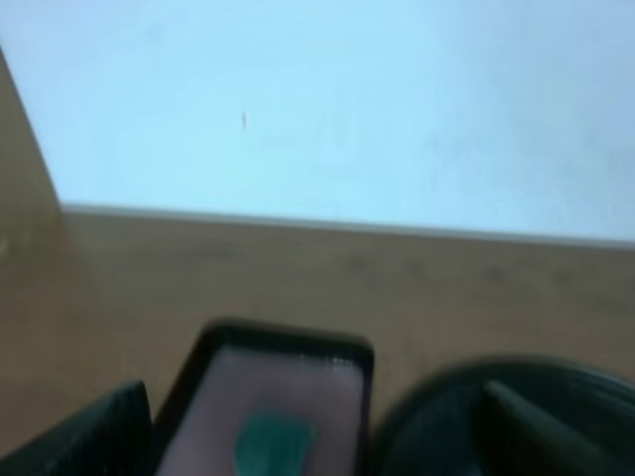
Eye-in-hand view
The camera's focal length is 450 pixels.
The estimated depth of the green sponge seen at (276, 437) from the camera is 0.39 m.
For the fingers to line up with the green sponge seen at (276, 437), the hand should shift 0.03 m left.
